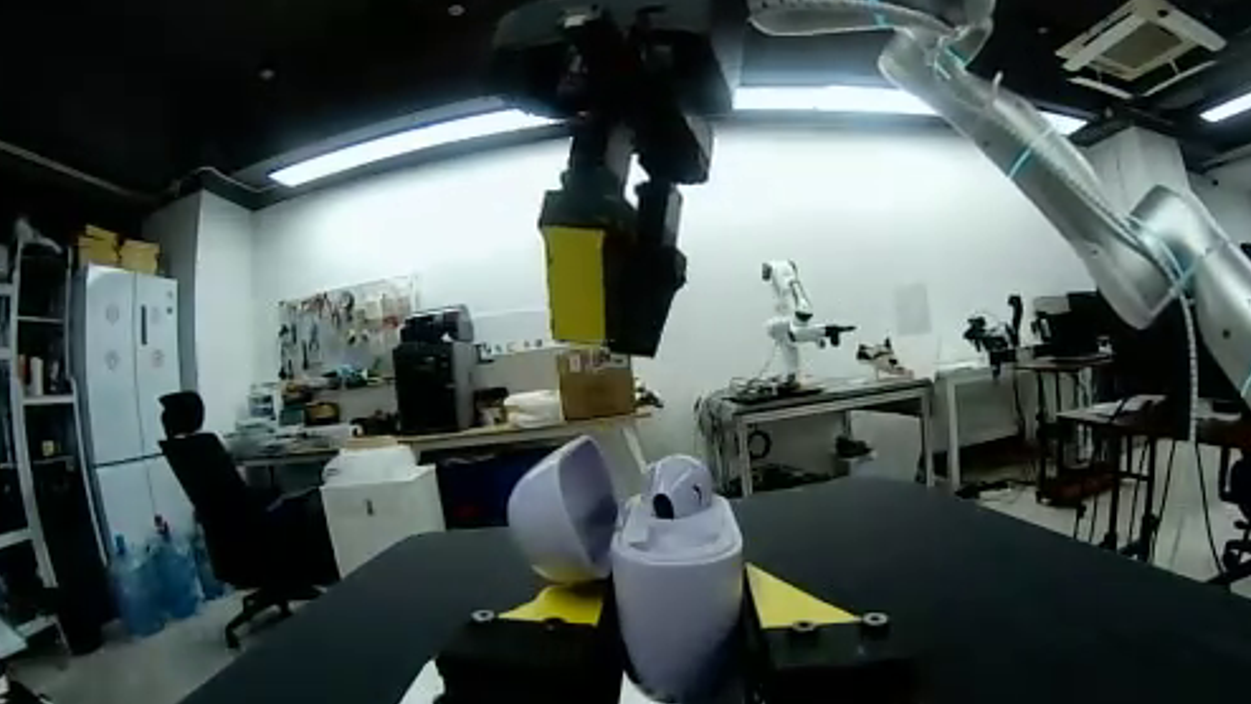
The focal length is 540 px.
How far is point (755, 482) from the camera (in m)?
2.83
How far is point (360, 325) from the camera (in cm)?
293.2
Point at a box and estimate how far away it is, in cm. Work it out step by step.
Pixel: (596, 378)
Edges: (561, 386), (632, 378)
Size in pixels = √((632 − 561)² + (386 − 378)²) = 71 px
Physical size ≈ 33.1 cm
Distance = focal length × physical size / size in pixels = 540 × 33.1 / 71 = 251.7 cm
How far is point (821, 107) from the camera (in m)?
2.99
